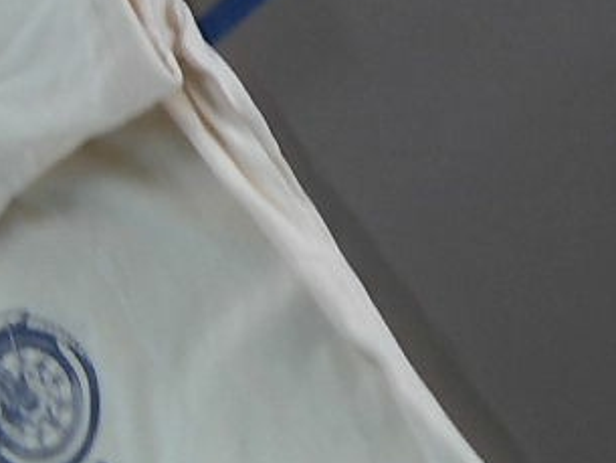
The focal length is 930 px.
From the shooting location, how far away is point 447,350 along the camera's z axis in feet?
0.865

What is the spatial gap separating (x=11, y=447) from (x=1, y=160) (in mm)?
92

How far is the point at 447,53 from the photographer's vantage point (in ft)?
0.843

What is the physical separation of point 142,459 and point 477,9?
0.556ft

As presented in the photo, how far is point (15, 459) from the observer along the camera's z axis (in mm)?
318

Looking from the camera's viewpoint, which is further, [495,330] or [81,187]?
[81,187]

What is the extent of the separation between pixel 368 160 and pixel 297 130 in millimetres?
24

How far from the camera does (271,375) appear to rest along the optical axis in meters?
0.284

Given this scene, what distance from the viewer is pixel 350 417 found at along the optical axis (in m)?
0.275

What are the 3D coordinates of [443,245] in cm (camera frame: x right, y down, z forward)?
(3.8, 0.4, 26.2)

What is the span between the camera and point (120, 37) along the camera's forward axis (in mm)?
272

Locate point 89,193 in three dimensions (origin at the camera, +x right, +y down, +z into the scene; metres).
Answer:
(-0.068, -0.013, 0.305)

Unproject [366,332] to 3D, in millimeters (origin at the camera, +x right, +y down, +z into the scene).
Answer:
(17, 29, 270)

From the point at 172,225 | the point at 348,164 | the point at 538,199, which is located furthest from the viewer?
the point at 172,225

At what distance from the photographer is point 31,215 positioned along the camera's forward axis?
0.314m

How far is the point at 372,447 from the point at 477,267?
6.0cm

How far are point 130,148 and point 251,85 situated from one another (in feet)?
0.149

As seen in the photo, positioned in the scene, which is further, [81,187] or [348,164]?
[81,187]

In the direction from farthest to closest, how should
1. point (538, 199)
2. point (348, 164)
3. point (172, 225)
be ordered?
point (172, 225)
point (348, 164)
point (538, 199)

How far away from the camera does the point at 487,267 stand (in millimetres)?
257

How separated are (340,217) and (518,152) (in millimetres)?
56

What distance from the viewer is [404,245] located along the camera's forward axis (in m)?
0.266

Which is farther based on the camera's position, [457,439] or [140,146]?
[140,146]
